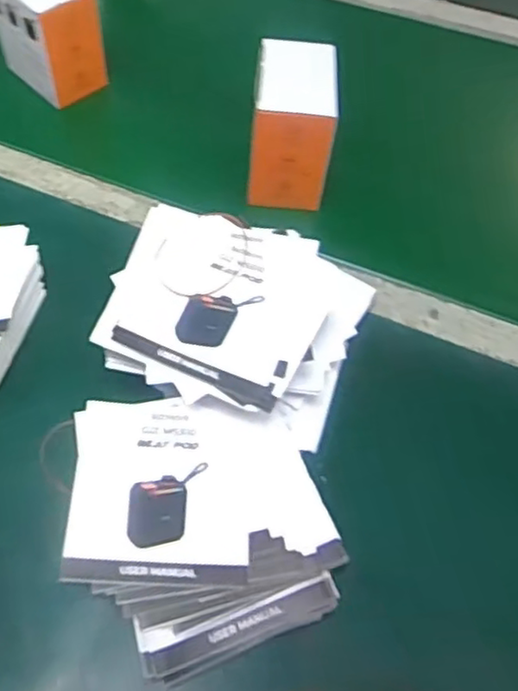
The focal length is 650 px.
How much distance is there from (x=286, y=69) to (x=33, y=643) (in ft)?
1.44

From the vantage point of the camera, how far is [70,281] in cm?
50.8

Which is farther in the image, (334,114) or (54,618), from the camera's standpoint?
(334,114)

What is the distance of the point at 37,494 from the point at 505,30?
693 mm

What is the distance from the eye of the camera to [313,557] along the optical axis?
39.4cm

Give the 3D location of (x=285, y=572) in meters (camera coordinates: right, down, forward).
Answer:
(0.013, 0.120, 0.391)

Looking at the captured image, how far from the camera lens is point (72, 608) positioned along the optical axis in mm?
414

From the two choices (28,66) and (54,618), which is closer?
(54,618)

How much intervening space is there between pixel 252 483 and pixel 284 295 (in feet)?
0.37

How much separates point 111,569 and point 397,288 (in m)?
0.31

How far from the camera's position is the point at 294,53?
0.53 meters

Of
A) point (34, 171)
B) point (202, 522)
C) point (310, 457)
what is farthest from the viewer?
point (34, 171)

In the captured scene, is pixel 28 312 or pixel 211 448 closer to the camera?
pixel 211 448

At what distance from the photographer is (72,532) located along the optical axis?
0.38 m

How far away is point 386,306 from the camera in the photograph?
534mm

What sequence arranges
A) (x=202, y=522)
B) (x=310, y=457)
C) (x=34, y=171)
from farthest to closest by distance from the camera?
(x=34, y=171) > (x=310, y=457) > (x=202, y=522)

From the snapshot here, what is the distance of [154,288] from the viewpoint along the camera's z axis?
42.2 cm

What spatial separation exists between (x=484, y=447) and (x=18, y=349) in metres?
0.34

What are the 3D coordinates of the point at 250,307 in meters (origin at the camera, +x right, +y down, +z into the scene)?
(-0.006, -0.027, 0.417)

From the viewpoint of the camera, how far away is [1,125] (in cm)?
109.9

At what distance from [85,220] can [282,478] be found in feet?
0.91

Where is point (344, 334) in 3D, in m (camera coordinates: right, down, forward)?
(0.060, -0.011, 0.481)

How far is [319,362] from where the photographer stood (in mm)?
452
